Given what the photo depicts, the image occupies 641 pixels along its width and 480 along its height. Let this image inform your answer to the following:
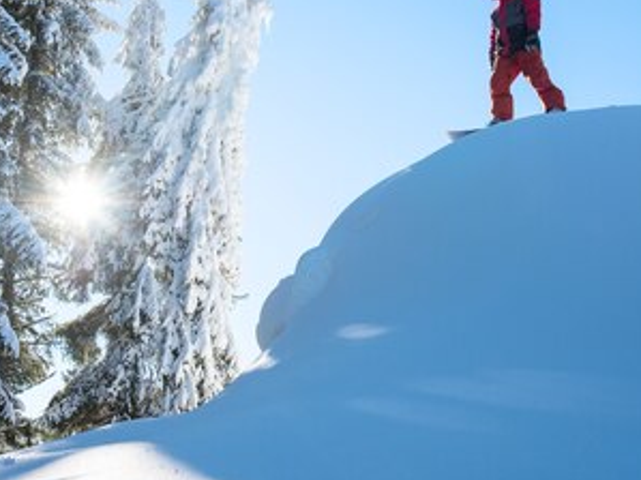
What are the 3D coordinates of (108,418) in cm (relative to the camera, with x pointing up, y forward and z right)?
(-312, 1237, -376)

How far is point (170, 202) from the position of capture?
41.3 ft

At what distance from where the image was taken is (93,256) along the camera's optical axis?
12906 millimetres

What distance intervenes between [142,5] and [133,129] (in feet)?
10.8

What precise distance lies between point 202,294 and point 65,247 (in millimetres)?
2697

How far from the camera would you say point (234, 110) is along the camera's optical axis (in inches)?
519

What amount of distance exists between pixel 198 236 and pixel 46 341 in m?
3.33

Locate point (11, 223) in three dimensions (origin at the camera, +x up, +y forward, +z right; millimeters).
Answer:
(199, 8206, -3730)

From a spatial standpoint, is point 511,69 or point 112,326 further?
point 112,326

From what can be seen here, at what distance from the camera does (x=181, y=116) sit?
12.6m

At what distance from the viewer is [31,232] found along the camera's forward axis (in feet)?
26.9

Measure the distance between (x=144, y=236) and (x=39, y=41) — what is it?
12.7ft

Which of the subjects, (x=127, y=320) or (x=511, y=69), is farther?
(x=127, y=320)

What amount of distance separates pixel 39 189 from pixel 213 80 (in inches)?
150

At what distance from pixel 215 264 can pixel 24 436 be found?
4.57m

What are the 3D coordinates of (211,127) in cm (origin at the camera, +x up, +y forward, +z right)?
(211, 1279, -206)

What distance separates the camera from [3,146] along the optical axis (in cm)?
832

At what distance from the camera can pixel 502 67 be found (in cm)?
755

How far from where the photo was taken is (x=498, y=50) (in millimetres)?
7715

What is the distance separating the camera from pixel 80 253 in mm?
12926
